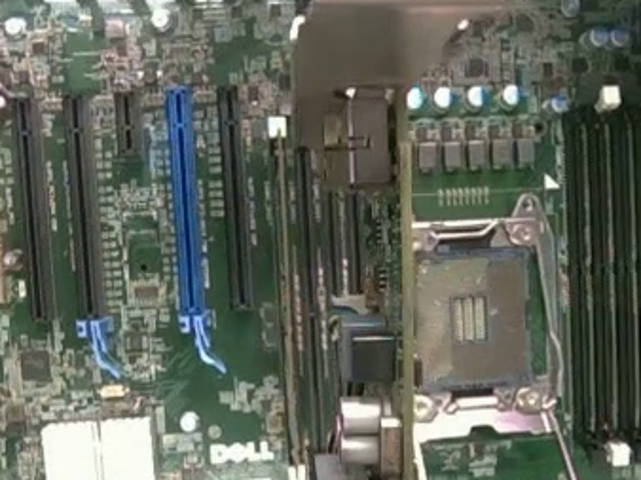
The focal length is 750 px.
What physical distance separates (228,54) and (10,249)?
0.390ft

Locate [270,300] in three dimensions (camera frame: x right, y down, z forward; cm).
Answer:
(-2.1, 2.6, 31.0)

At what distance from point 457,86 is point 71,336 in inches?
7.52

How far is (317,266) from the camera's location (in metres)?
0.310

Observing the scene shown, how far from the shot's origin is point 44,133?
0.306m

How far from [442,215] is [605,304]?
8.0 cm

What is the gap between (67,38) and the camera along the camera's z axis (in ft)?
1.010

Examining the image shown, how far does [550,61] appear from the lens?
0.323 meters

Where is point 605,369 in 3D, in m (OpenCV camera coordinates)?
(0.122, 0.055, 0.317)

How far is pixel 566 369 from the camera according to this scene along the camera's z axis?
31.9 cm

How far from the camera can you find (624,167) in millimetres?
321

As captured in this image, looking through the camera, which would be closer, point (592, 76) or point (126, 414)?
point (126, 414)

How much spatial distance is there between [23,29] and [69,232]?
0.083m

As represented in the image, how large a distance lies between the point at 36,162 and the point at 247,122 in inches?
3.36

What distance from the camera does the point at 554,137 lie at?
323 millimetres

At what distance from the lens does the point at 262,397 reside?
1.013 ft

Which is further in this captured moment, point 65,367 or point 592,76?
point 592,76

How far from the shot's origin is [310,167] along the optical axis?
31.1 centimetres

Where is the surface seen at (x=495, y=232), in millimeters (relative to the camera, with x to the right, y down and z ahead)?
(74, -3, 317)

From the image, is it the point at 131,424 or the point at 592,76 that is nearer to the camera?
the point at 131,424

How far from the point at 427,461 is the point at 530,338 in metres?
0.068
